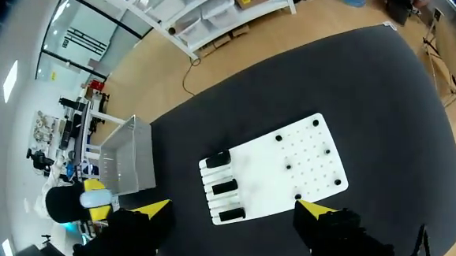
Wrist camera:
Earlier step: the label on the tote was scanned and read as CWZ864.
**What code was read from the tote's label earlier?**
The code read from the tote's label was CWZ864.

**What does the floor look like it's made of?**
The floor looks like it's made of light wood or a wood-look material.

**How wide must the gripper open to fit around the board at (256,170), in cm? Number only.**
15.8

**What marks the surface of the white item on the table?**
It has rows of small dark holes or dots, with some larger black spots.

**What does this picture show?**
A wide-angle view of a dark table with a white board holding black pieces, a grey bin beside it, and gripper fingers with yellow tips at the bottom edge.

